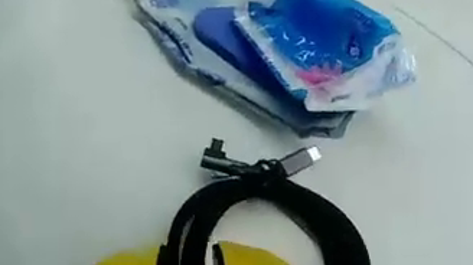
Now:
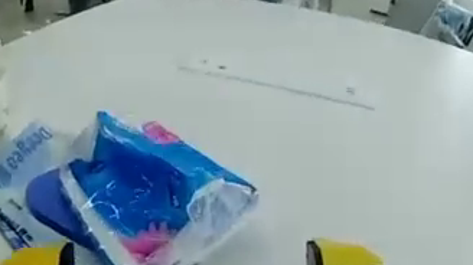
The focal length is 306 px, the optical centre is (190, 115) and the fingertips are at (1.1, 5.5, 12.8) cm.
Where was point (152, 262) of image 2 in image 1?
[324, 90]
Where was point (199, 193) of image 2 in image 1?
[387, 40]
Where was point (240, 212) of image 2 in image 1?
[402, 83]
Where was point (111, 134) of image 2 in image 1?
out of view
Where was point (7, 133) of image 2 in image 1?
out of view
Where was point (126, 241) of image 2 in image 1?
[298, 70]
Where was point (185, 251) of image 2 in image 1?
[356, 89]
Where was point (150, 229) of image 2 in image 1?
[324, 67]
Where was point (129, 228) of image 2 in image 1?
[302, 61]
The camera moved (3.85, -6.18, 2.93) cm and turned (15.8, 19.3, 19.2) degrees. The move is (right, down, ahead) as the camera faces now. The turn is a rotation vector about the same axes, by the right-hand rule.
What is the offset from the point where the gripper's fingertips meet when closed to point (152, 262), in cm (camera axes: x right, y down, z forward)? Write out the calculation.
In image 1: (324, 90)
Lens distortion: too large to triangulate
Estimated depth ≈ 14.6 cm
Right of the camera ≈ -2.0 cm
Down from the camera ≈ 7.7 cm
From the fingertips = (right, down, depth) - fingertips = (-2.0, 7.7, 14.6) - (1.1, 5.5, 12.8) = (-3.1, 2.2, 1.8) cm
Between the fingers? no
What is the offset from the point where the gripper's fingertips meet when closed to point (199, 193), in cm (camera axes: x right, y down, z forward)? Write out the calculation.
In image 1: (387, 40)
Lens distortion: too large to triangulate
Estimated depth ≈ 14.8 cm
Right of the camera = (x - centre x) · depth / focal length = (199 - 190) · 14.8 / 306 = 0.4 cm
Down from the camera = (y - centre y) · depth / focal length = (193 - 115) · 14.8 / 306 = 3.8 cm
From the fingertips = (right, down, depth) - fingertips = (0.4, 3.8, 14.8) - (1.1, 5.5, 12.8) = (-0.7, -1.7, 2.0) cm
Between the fingers? no
